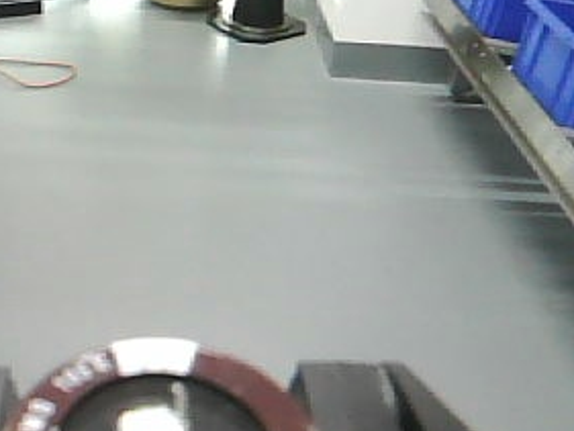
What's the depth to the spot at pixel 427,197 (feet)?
8
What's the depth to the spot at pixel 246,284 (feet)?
7
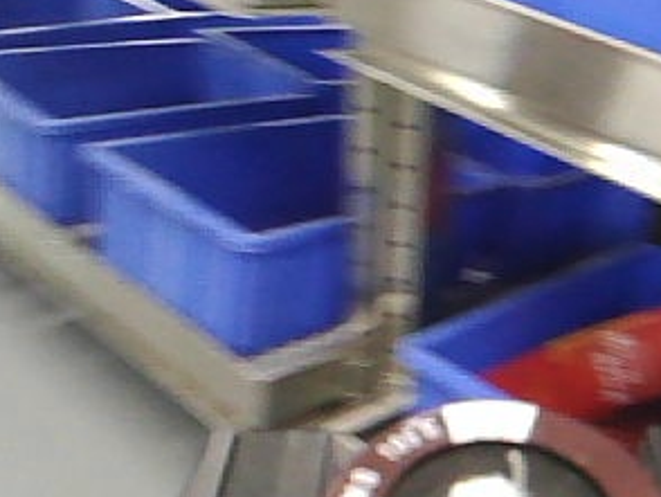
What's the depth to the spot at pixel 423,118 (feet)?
4
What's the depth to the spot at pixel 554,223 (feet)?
5
